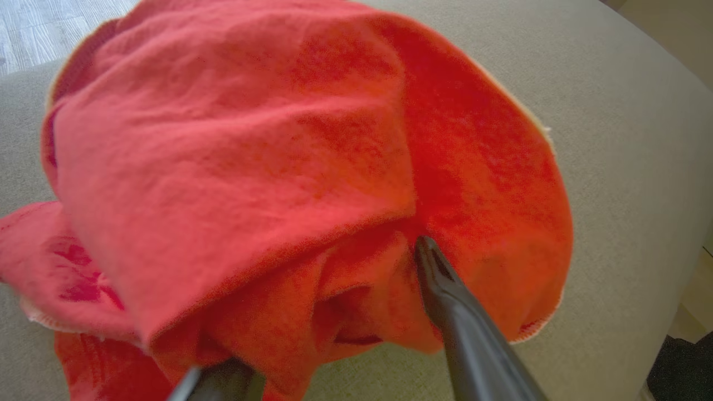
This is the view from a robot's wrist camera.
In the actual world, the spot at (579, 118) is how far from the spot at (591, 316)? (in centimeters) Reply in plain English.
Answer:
About 22.6 cm, straight-line.
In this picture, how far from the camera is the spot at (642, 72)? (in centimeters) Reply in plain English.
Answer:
The spot at (642, 72) sits about 40.8 cm away.
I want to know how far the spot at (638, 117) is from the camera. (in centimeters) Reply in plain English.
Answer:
I'd say 34.0 cm.
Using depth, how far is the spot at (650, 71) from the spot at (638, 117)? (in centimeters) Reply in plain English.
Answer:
Around 16.7 cm.
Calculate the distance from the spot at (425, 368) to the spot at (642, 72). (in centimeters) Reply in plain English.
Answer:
That's roughly 55.7 cm.
